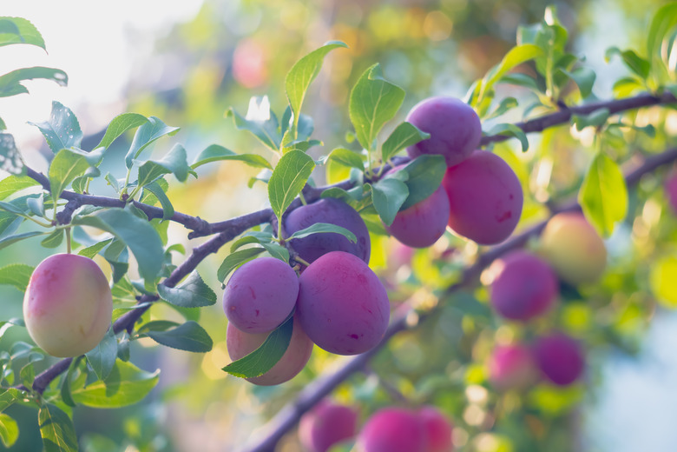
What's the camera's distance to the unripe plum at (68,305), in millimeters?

291

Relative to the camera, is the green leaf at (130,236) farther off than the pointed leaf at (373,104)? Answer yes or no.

no

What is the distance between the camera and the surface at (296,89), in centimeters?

35.4

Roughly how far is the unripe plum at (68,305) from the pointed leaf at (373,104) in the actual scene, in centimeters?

16.0

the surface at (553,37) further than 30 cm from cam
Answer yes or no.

yes

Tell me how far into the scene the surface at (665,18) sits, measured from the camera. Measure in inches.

18.2

